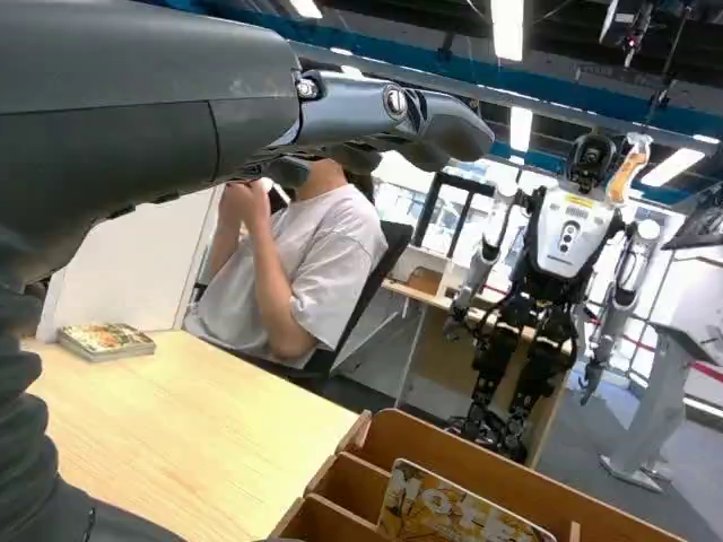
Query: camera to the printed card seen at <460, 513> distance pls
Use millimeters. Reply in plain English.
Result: The distance between the lens and the printed card seen at <460, 513> is 138 millimeters.
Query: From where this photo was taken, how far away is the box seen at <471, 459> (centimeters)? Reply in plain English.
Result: From the lens, the box seen at <471, 459> is about 19 centimeters away.
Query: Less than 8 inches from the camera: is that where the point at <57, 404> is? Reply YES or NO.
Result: NO
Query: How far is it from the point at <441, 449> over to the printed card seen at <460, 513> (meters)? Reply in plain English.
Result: The straight-line distance between the point at <441, 449> and the printed card seen at <460, 513> is 0.05 meters.
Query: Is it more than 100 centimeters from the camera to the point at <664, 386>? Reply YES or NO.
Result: YES
